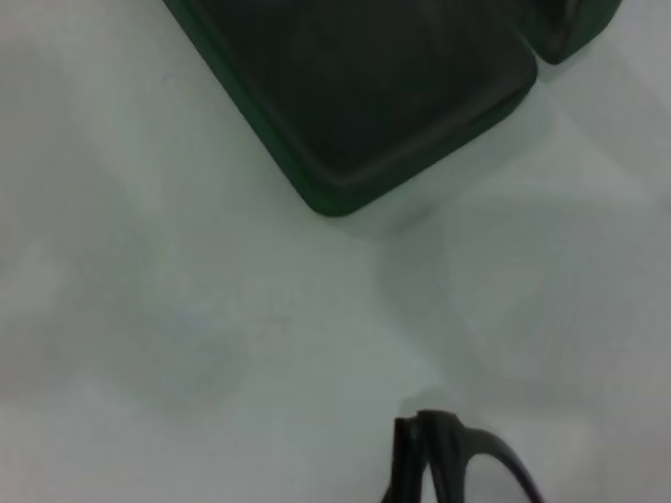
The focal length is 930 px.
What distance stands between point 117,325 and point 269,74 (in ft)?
0.23

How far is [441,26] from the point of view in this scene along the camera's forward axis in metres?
0.23

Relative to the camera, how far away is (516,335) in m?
0.23

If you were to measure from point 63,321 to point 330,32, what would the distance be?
0.10 meters

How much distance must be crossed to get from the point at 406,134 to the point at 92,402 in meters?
0.10

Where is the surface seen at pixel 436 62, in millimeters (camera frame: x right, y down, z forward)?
(25, -47, 230)

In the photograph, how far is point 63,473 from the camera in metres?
0.21

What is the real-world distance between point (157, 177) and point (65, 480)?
0.250 ft

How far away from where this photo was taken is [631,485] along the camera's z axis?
0.743ft

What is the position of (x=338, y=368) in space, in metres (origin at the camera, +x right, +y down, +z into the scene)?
(0.001, 0.029, 0.225)

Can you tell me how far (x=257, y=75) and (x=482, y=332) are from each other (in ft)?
0.28

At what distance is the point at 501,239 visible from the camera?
0.786 ft

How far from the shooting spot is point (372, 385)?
0.738ft

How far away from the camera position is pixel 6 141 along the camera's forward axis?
0.753ft

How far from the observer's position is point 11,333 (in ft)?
0.71

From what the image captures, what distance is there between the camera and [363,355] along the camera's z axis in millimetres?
227

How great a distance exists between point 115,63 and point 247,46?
38 mm

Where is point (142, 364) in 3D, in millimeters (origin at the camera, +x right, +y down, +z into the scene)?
(-46, 27, 220)
